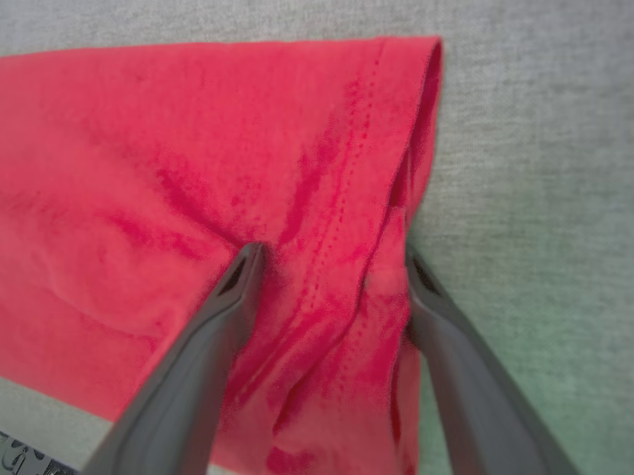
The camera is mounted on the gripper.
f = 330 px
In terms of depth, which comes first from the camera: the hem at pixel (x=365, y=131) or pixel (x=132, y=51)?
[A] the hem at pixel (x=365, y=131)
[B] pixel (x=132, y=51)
A

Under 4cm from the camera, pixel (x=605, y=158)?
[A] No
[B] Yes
A

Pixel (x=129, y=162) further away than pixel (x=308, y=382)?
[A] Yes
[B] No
A

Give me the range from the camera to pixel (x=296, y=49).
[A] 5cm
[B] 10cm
B

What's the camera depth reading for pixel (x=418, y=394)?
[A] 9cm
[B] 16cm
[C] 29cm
A

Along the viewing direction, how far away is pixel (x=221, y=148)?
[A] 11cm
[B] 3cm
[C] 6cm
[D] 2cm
A

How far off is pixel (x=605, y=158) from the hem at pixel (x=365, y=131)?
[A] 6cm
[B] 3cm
A

